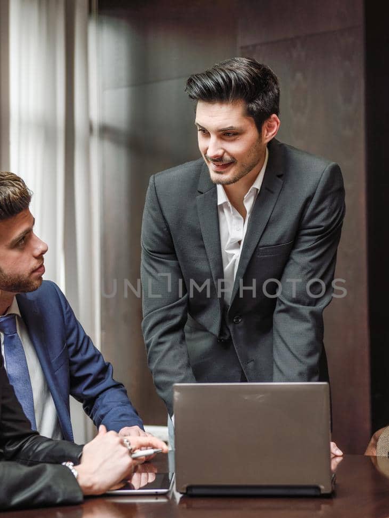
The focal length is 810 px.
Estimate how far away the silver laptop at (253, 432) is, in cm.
142.6
